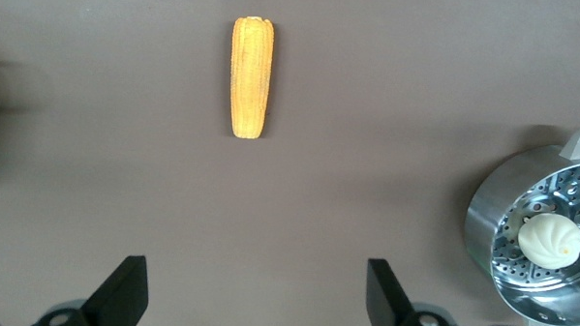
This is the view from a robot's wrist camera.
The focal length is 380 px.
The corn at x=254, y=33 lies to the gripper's left.
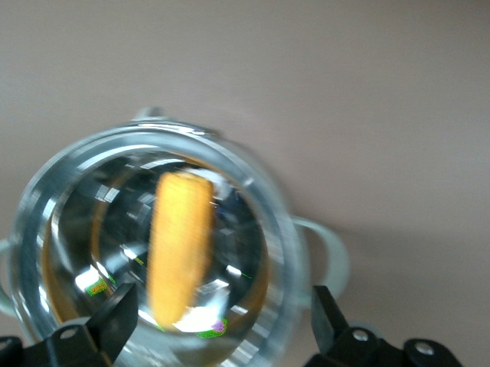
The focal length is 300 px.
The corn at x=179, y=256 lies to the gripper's left.
